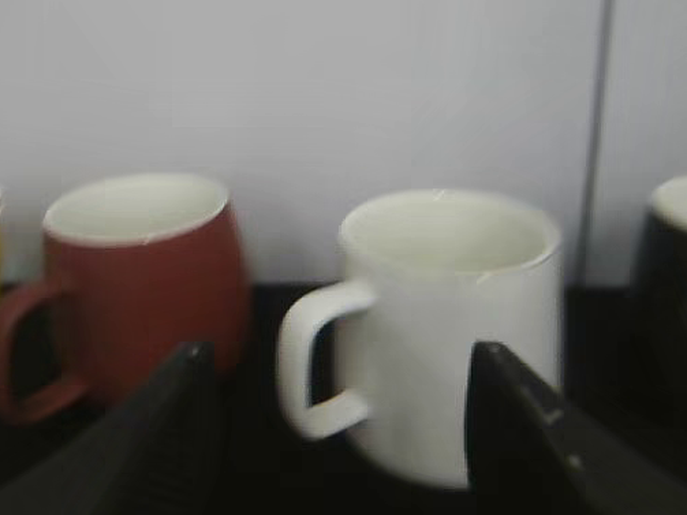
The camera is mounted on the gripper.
(1) Say the depth of the white cup seen at [460, 328]. [cm] Number only.
Solution: 22.1
(2) What distance separates the red mug seen at [138, 282] from the camera? [cm] Number only.
Solution: 26.3
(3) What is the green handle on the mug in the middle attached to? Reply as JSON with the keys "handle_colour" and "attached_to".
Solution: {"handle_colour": "white, not green", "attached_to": "the left side of the middle mug"}
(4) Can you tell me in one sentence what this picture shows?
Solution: A slightly blurry view of a red mug and a white mug on a dark surface in front of a pale wall, with a dark object with a white rim partly visible at the right edge and dark gripper fingers in the foreground.
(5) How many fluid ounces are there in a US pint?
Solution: There are 16 US fluid ounces in a US pint.
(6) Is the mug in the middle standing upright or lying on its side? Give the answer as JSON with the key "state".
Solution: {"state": "upright"}
